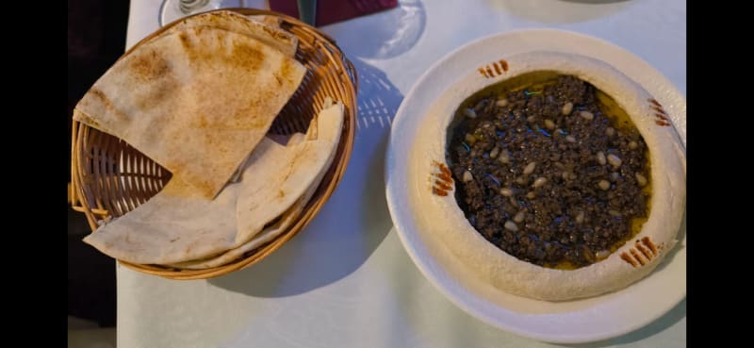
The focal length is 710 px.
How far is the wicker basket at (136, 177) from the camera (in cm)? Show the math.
Edges: (71, 143), (354, 143)
Actual size ≈ 21.4 cm
Size in the image = 354 − 71 = 283 px
Depth = focal length × actual size / size in the image = 710 × 21.4 / 283 = 53.7 cm
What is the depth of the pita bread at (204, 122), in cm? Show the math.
Edges: (275, 46), (166, 188)
Actual size ≈ 13.6 cm
Size in the image = √((275 − 166)² + (188 − 46)²) = 179 px
Depth = focal length × actual size / size in the image = 710 × 13.6 / 179 = 53.9 cm
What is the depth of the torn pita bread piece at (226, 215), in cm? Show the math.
Edges: (83, 241), (344, 104)
Actual size ≈ 21.1 cm
Size in the image = √((344 − 83)² + (241 − 104)²) = 295 px
Depth = focal length × actual size / size in the image = 710 × 21.1 / 295 = 50.8 cm
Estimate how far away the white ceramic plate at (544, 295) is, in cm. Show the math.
Edges: (535, 29), (535, 339)
Actual size ≈ 22.2 cm
Size in the image = 339 − 29 = 310 px
Depth = focal length × actual size / size in the image = 710 × 22.2 / 310 = 50.8 cm
